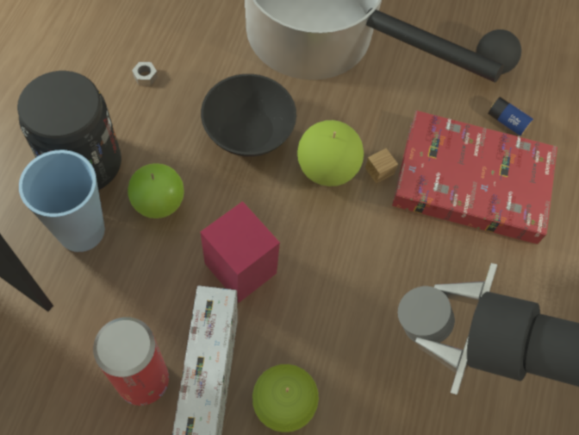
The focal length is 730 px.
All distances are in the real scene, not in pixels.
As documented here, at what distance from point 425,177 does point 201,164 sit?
0.263m

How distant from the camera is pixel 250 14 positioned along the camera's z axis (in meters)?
0.893

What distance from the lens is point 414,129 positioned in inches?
34.49

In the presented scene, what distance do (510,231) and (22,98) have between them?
0.550m

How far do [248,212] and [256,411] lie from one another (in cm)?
19.7

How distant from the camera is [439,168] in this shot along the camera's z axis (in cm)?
85.5

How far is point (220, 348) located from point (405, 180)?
0.305m

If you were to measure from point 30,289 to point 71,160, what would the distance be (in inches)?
6.07

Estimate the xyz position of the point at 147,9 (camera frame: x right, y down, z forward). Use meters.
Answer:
(-0.185, -0.271, 0.967)

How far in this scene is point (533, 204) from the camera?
84.1cm

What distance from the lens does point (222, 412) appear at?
717 millimetres

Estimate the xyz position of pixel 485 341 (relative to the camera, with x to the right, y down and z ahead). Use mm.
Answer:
(162, 102, 604)

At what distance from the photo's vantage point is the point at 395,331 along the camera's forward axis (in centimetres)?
79.7

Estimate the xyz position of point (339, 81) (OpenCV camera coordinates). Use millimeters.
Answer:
(63, -173, 934)

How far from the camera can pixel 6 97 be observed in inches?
35.34

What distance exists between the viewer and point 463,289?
2.143ft

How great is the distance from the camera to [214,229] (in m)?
0.743

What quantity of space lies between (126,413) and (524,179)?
514mm
